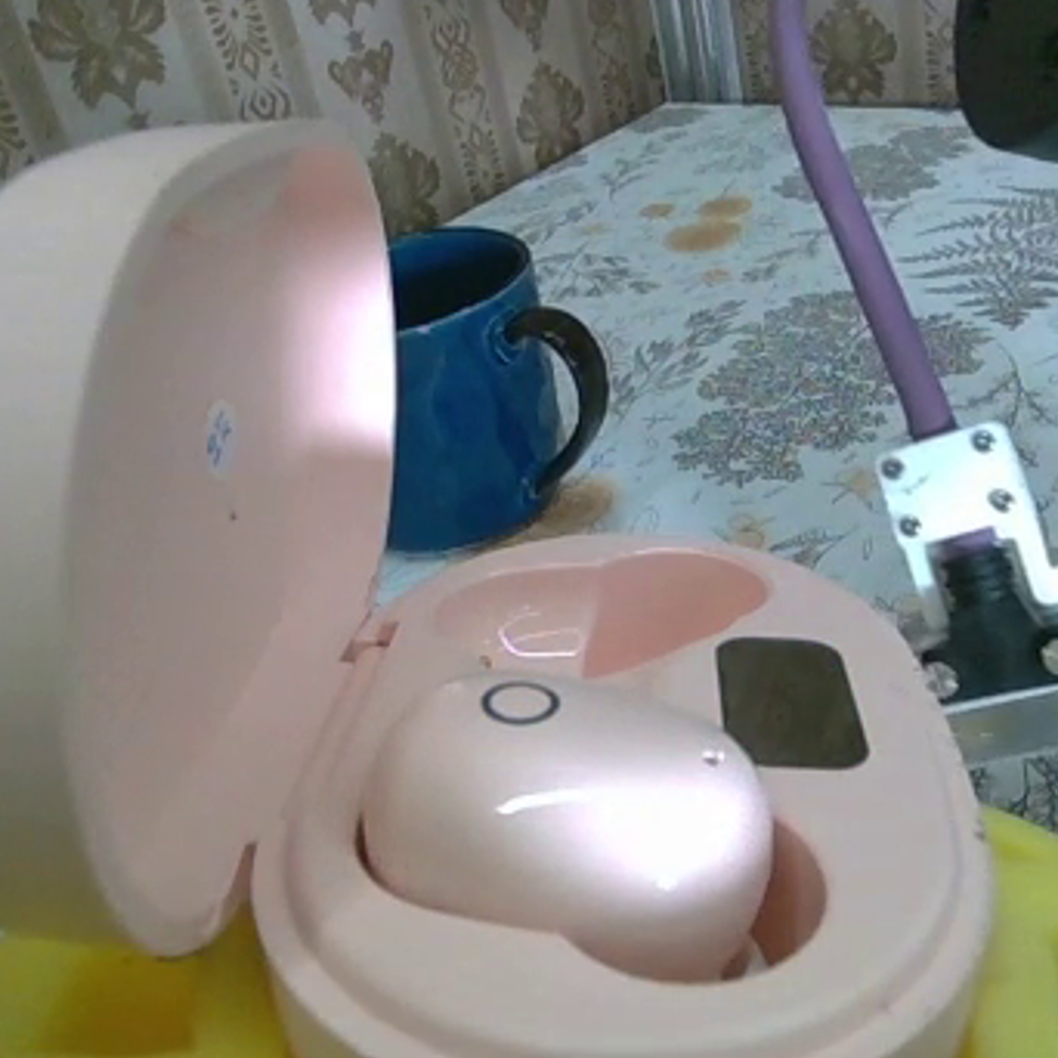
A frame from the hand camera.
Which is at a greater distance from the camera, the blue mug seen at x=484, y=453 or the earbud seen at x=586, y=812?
blue mug
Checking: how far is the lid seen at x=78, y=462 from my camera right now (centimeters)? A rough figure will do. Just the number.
6
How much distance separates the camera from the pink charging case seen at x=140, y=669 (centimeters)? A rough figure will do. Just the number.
8
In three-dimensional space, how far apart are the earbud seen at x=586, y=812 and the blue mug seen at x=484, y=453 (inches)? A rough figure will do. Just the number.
13
